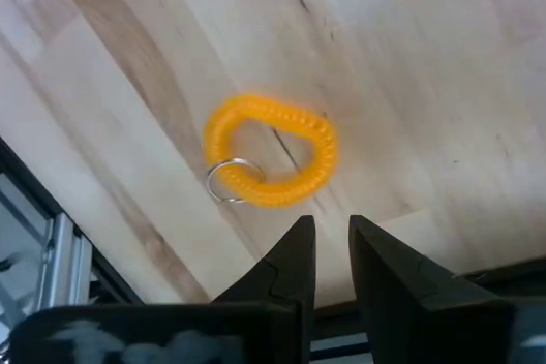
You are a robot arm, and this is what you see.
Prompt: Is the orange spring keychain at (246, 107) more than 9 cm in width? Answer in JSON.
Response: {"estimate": false}

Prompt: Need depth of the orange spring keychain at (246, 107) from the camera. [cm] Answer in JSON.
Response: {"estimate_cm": 13.6}

